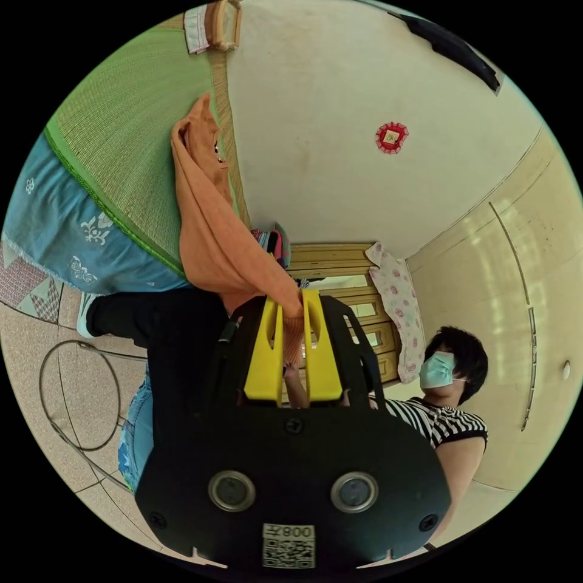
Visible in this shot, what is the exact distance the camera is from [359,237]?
2356mm

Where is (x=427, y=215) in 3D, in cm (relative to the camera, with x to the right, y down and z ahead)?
(188.2, -114.0, 179.2)

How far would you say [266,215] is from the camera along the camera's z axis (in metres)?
1.806

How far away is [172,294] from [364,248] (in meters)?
2.561

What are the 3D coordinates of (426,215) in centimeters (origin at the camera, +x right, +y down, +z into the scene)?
(186.3, -113.9, 179.8)

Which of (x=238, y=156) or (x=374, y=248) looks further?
(x=374, y=248)

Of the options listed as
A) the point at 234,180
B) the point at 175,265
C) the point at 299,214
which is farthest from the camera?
the point at 299,214

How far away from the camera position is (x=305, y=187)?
1479 mm

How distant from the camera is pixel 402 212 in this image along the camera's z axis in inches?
70.89

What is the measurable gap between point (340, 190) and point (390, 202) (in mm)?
680

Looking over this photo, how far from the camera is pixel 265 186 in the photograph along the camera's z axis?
4.660ft

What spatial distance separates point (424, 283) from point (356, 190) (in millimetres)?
2304

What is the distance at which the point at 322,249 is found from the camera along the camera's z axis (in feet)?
7.749

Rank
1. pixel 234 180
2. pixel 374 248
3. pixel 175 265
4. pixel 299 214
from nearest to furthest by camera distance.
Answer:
pixel 175 265 → pixel 234 180 → pixel 299 214 → pixel 374 248

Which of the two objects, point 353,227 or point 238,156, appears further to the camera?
point 353,227

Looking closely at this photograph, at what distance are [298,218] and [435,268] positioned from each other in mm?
2539

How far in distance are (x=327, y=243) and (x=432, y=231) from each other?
1851 mm

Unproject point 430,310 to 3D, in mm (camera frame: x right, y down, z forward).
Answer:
(2476, 241, 2491)

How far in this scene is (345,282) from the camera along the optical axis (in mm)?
2293

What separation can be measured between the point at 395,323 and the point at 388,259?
99.5 cm

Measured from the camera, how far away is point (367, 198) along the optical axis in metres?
1.622

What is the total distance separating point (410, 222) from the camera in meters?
1.976

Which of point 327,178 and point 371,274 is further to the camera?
point 371,274
